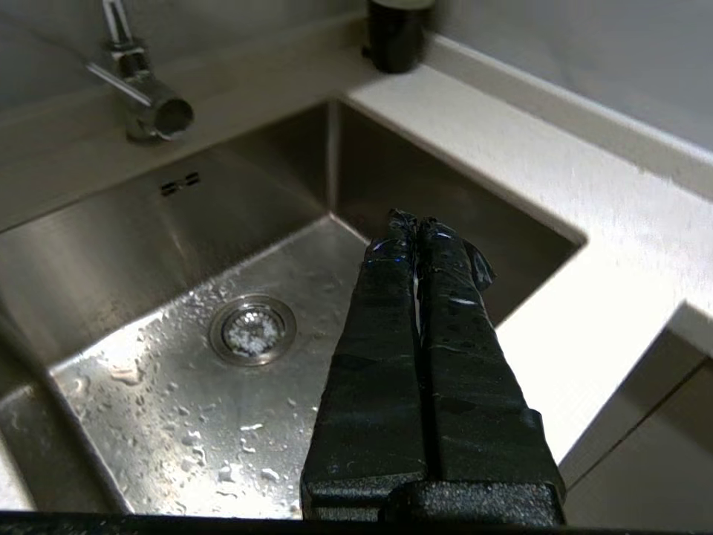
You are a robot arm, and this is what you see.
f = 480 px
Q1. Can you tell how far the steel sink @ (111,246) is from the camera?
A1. Roughly 0.568 metres from the viewpoint.

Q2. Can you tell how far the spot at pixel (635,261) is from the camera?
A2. Roughly 0.477 metres from the viewpoint.

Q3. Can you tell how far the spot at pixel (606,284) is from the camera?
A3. Roughly 0.453 metres from the viewpoint.

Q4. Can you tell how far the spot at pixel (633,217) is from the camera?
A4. Roughly 0.522 metres from the viewpoint.

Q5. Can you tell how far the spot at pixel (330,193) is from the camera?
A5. Roughly 0.787 metres from the viewpoint.

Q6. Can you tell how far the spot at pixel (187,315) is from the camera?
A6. Roughly 0.666 metres from the viewpoint.

